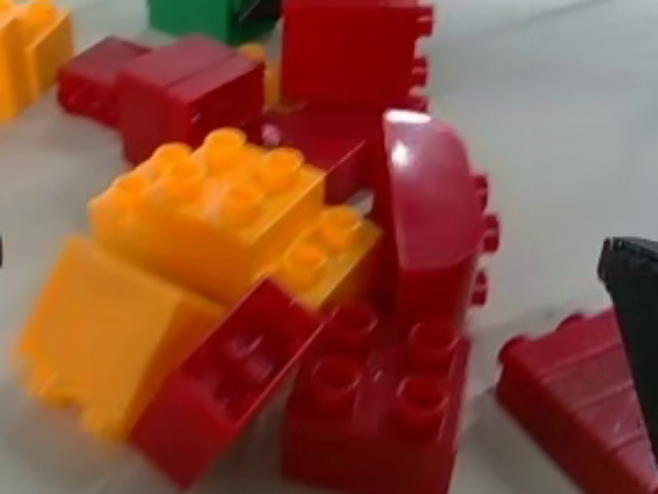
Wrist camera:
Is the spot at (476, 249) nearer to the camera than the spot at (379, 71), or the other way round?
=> spot at (476, 249)
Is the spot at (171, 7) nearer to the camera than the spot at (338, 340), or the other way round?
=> spot at (338, 340)
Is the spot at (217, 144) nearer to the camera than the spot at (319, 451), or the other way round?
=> spot at (319, 451)
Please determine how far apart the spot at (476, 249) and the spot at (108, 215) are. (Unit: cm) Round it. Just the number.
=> 8
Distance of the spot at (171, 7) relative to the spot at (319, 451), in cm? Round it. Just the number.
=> 20
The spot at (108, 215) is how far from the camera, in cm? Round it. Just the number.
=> 20
